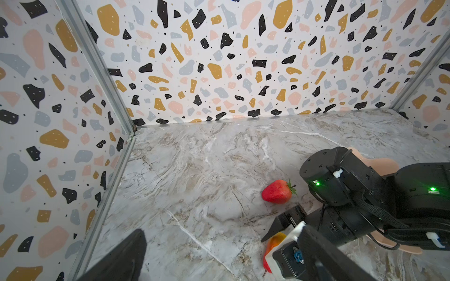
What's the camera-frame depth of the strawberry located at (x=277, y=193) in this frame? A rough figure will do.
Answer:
The depth is 39 centimeters.
